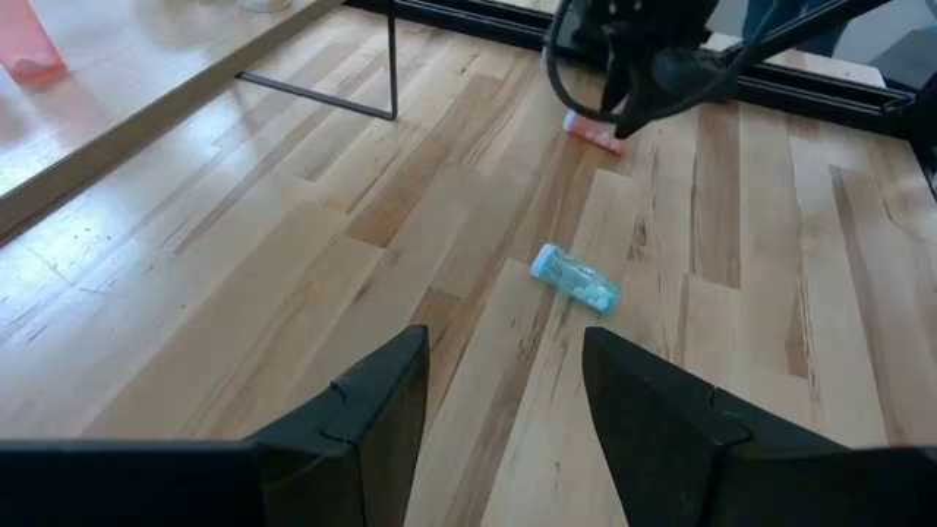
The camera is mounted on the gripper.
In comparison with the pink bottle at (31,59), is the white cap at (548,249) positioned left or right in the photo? Right
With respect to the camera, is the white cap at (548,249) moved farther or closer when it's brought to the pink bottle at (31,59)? Closer
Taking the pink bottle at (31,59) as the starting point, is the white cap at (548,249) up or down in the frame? Down
